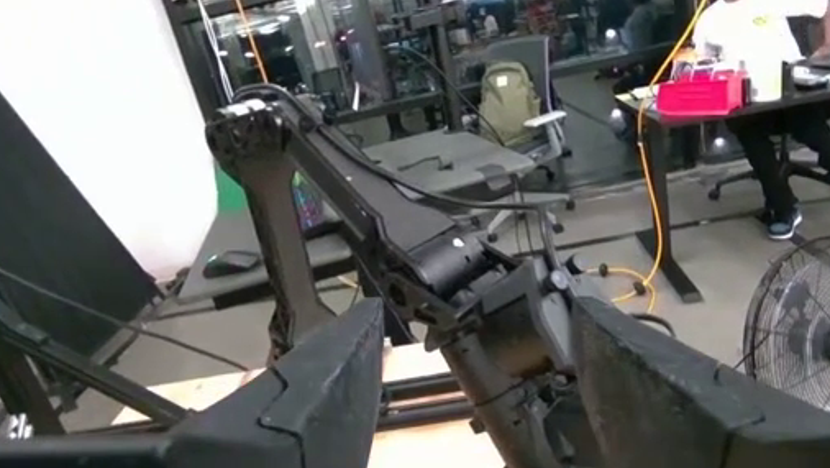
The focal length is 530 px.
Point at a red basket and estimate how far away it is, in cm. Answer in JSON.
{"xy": [704, 94], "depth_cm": 210.2}
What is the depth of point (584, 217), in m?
3.49
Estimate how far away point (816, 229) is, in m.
2.76
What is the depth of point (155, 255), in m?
3.48
